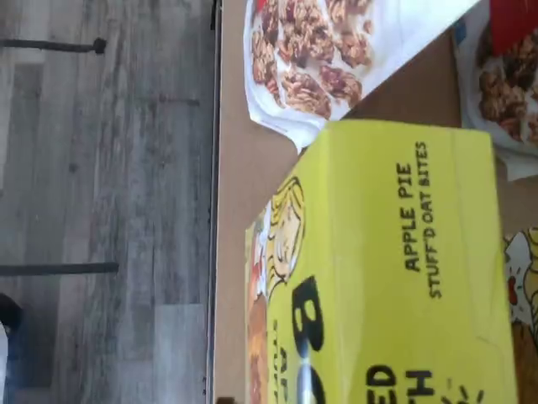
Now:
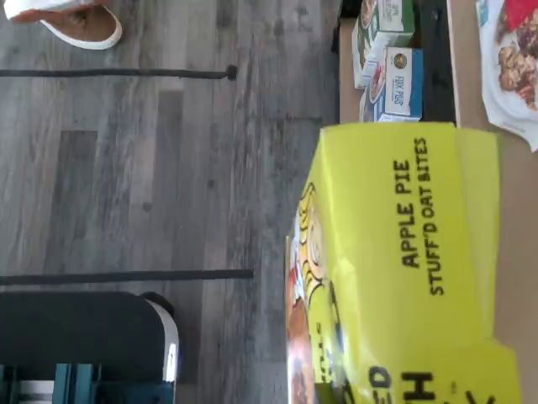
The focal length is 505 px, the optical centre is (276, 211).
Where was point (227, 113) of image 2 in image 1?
[93, 90]
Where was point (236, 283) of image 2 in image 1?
[99, 277]
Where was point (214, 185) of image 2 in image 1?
[77, 170]
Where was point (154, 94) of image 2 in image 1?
[9, 67]
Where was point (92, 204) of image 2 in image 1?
out of view
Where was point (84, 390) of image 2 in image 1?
out of view
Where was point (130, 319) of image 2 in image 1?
out of view
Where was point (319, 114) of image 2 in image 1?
[195, 96]
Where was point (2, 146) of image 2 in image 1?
out of view
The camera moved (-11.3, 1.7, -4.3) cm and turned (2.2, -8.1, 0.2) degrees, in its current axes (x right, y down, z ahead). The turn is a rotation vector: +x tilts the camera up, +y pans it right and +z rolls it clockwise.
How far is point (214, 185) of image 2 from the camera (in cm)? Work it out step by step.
In image 1: (77, 170)
Lens distortion: small
Corrected for the turn = (77, 170) rotated by (-2.2, 8.1, -0.2) degrees = (156, 191)
Shift in x = 156 − 214 = -58 px
Pixels from centre = 156 − 276 = -120 px
Depth = (focal length × move right − pixels from centre × move ahead) ÷ shift = (505 × (-11.3) − (-120) × (-4.3)) ÷ (-58) = (-5706.5 − 516) ÷ (-58) = -6222.5 ÷ (-58) = 107.3 cm
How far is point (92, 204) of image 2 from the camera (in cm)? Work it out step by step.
In image 1: out of view, so can't triangulate
Estimated depth ≈ 108.1 cm
